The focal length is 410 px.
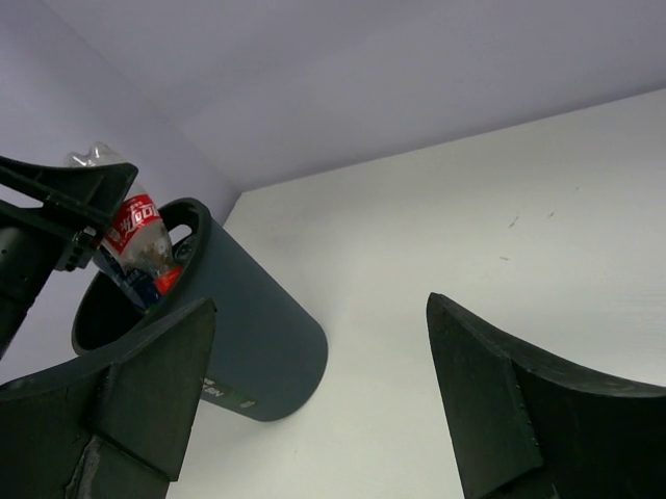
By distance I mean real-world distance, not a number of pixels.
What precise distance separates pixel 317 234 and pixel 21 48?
1.915 feet

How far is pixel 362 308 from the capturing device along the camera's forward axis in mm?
561

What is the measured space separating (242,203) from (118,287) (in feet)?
1.67

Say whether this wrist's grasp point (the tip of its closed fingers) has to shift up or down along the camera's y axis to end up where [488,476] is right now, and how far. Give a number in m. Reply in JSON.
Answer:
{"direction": "down", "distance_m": 0.031}

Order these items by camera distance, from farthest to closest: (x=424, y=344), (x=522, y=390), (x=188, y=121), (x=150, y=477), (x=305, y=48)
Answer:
(x=188, y=121) > (x=305, y=48) > (x=424, y=344) > (x=150, y=477) > (x=522, y=390)

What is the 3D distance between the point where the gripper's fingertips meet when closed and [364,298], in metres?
0.42

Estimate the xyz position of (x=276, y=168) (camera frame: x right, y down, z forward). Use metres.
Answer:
(-0.126, -0.179, 0.881)

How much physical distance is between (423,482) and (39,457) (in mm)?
396

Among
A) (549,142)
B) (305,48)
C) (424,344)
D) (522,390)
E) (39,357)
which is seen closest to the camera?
(522,390)

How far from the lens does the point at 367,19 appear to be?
55.1 centimetres

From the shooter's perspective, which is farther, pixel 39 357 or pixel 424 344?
pixel 39 357

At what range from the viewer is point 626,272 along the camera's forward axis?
39.9cm

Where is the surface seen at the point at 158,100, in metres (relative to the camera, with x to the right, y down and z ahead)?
(-0.358, -0.309, 0.828)

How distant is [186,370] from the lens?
12.0 cm

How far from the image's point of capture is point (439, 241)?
21.86 inches

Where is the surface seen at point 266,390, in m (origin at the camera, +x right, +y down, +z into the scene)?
(-0.079, 0.159, 0.474)

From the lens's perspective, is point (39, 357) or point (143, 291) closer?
point (143, 291)

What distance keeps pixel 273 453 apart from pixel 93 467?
47.3cm

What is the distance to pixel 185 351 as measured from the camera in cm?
12.0

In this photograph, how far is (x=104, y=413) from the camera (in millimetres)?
78

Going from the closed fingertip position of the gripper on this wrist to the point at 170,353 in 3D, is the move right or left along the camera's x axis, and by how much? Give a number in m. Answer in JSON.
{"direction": "left", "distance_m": 0.039}

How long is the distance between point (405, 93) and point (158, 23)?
0.42m

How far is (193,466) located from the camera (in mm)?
558

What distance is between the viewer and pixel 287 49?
0.63m

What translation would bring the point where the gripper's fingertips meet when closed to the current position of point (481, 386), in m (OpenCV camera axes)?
(0.039, 0.012, -0.053)

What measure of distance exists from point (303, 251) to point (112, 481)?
2.093 ft
